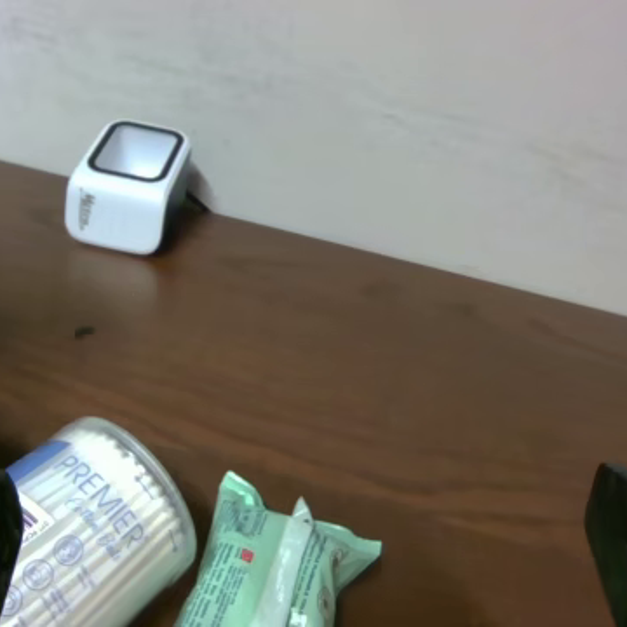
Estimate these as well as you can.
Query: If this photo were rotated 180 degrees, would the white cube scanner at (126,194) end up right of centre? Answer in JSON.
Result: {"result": "yes"}
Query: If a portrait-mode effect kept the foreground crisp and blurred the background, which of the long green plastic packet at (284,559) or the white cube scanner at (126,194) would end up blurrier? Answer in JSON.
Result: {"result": "the white cube scanner"}
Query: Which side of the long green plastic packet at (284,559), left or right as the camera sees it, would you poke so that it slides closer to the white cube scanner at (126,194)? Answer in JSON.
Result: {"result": "right"}
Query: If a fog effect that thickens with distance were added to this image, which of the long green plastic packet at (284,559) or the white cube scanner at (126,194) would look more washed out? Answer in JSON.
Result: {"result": "the white cube scanner"}
